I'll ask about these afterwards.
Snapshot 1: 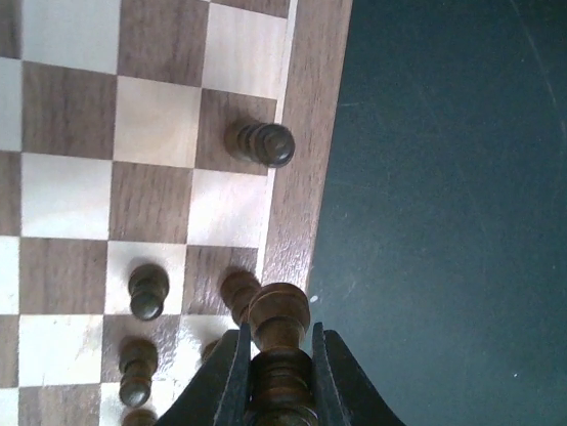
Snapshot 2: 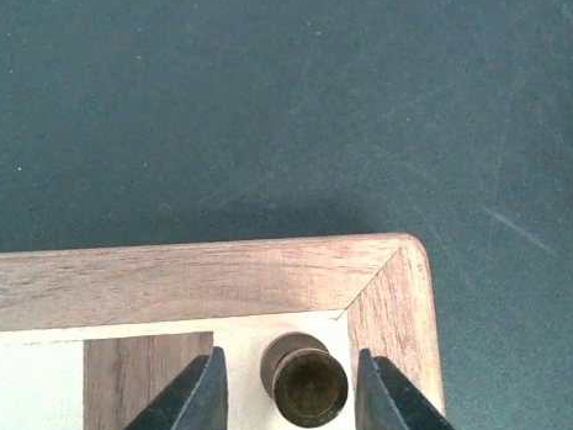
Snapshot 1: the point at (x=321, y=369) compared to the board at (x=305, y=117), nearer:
the point at (x=321, y=369)
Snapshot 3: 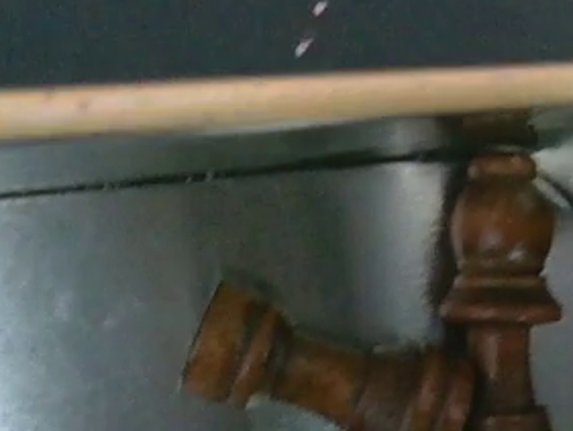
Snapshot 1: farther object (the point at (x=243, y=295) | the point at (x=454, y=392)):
the point at (x=454, y=392)
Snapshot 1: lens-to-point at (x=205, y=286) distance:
0.168 meters
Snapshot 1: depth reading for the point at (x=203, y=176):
0.158 meters
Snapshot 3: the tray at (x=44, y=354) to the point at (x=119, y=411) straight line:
0.011 meters
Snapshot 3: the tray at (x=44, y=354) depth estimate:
0.102 meters
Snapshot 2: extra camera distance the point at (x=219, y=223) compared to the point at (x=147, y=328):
0.031 meters
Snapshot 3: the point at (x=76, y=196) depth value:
0.103 meters
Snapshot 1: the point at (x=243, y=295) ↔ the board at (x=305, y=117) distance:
0.076 meters
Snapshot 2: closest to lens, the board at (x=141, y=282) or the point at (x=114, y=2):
the board at (x=141, y=282)
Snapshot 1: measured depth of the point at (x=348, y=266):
0.213 meters
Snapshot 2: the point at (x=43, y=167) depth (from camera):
0.144 meters
